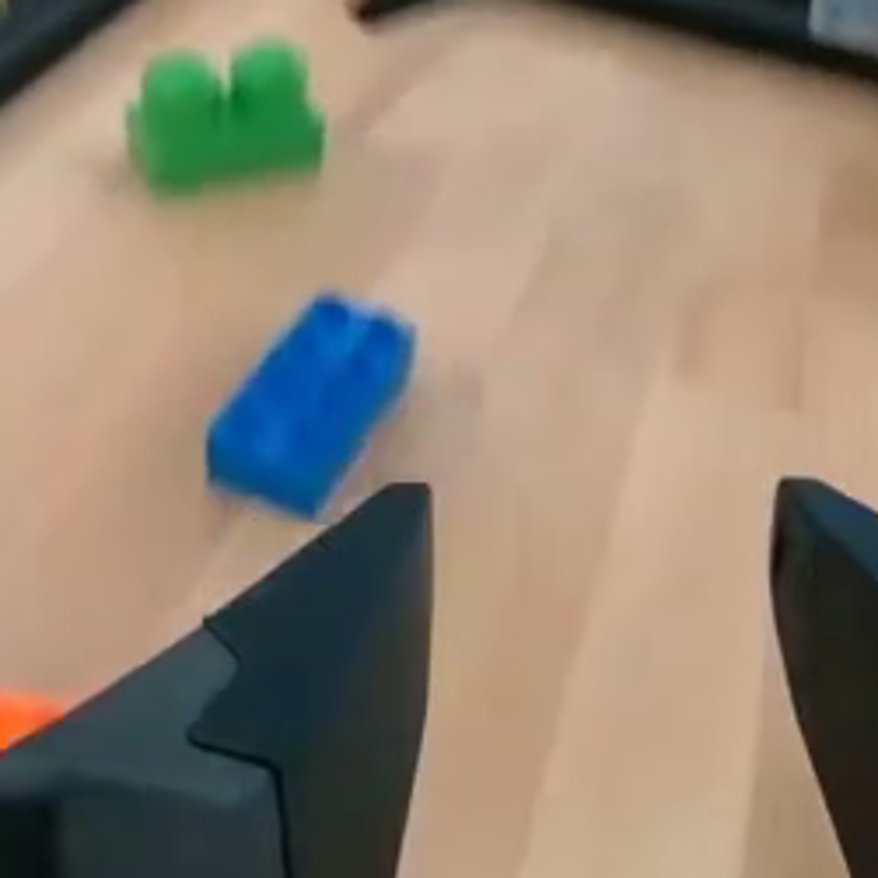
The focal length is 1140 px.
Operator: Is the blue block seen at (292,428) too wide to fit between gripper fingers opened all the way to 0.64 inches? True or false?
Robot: True
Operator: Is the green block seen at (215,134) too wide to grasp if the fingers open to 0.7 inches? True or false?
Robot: True
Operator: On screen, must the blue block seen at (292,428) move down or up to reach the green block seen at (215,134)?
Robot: Up
